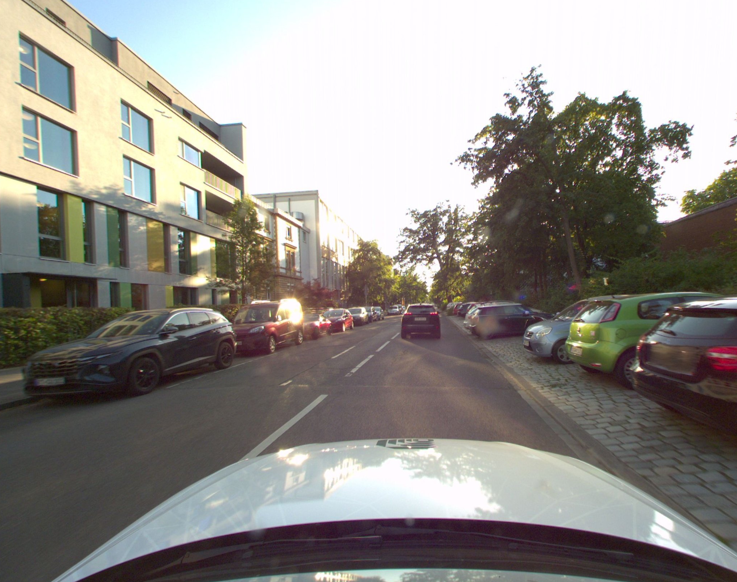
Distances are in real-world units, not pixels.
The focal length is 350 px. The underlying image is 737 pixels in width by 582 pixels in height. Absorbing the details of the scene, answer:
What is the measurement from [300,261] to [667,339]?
4531cm

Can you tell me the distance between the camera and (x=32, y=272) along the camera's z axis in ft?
50.5

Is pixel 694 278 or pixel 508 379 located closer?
pixel 508 379

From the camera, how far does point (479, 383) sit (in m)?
6.38

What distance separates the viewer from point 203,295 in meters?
25.5

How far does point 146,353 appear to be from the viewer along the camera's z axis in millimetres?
7059

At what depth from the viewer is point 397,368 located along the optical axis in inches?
322

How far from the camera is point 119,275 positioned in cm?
1926

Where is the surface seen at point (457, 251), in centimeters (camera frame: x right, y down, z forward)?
(1514, -658, 5784)

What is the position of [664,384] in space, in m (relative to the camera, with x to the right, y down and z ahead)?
(3.15, 0.98, 3.39)

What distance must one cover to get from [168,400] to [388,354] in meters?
5.85

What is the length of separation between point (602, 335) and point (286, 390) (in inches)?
215

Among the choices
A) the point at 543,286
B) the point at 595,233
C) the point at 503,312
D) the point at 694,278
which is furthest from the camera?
the point at 543,286

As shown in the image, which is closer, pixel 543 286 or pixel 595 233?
pixel 595 233

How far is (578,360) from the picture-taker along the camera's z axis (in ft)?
19.5

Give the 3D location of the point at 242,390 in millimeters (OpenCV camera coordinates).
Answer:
(-2297, 1831, 6667)

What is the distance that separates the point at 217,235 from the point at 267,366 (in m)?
21.0

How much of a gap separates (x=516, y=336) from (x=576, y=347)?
8.39 m

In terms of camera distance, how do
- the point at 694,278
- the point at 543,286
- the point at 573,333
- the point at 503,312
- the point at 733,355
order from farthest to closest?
the point at 543,286
the point at 503,312
the point at 694,278
the point at 573,333
the point at 733,355

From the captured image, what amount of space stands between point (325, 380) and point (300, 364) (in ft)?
7.68

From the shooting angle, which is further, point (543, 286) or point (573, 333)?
point (543, 286)

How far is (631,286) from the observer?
10.3 metres

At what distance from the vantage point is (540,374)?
6.80 m
